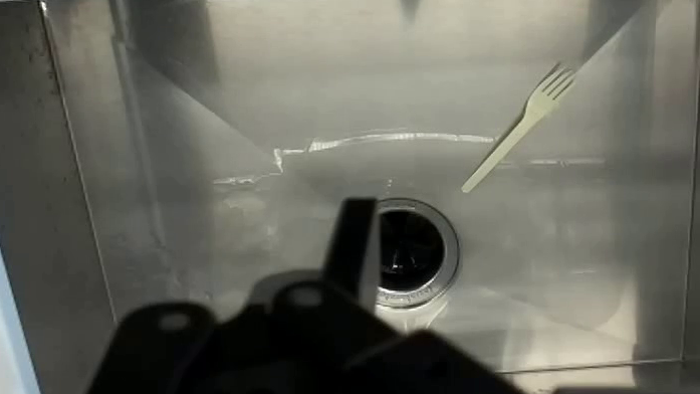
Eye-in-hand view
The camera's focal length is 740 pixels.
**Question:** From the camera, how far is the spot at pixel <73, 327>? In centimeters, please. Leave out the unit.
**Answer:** 67.2

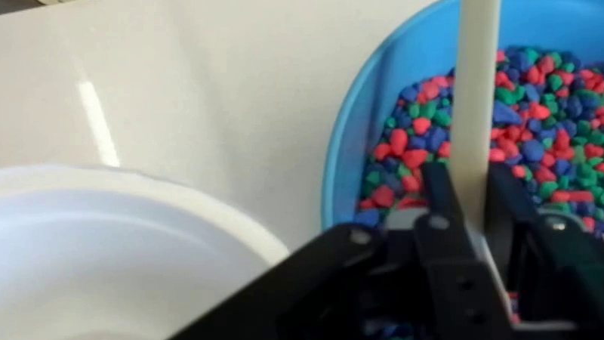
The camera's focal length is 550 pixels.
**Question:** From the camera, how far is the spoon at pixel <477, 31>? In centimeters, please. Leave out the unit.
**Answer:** 14.4

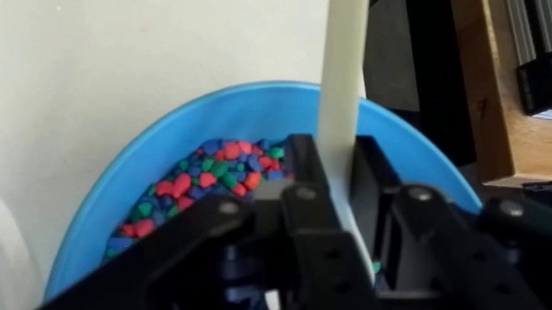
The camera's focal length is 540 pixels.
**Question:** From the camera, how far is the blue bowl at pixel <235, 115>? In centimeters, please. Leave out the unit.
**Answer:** 20.0

